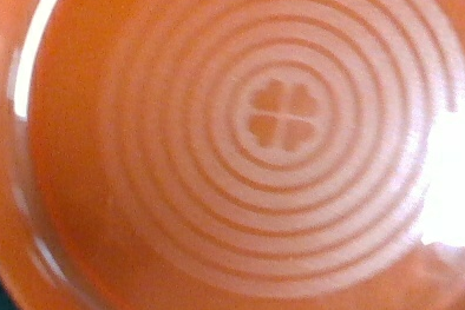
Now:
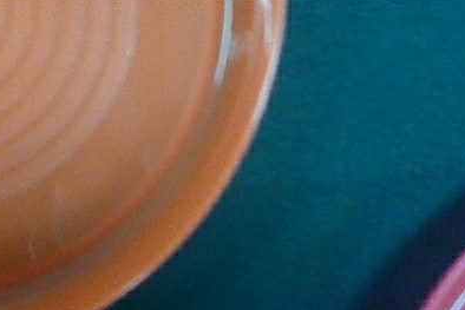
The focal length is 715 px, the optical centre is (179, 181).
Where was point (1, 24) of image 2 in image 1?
[347, 139]
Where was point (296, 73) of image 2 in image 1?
out of view
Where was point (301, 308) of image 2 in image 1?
out of view
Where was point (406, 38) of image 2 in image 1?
out of view
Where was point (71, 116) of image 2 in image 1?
[398, 225]
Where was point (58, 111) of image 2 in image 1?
[387, 220]
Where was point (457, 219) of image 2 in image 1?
out of view
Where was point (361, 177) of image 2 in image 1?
out of view
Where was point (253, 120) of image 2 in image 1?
out of view
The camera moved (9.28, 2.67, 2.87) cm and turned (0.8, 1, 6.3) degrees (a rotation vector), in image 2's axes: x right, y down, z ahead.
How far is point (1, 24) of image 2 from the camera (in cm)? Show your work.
Match in image 1: (347, 139)
Lens distortion: small
Without the rotation = (347, 139) rotated by (-0.8, -1, -6.3) degrees = (329, 132)
Disparity in x = 329 − 1 = 328 px
Pixels from centre = 329 − 179 = 150 px
Depth = (focal length × move right − pixels from centre × move ahead) ÷ disparity = (715 × 9.28 − 150 × 2.87) ÷ 328 = (6635.2 − 430.5) ÷ 328 = 6204.7 ÷ 328 = 18.9 cm
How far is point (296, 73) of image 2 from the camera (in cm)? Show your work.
Match in image 1: out of view, so can't triangulate
Depth ≈ 19.1 cm
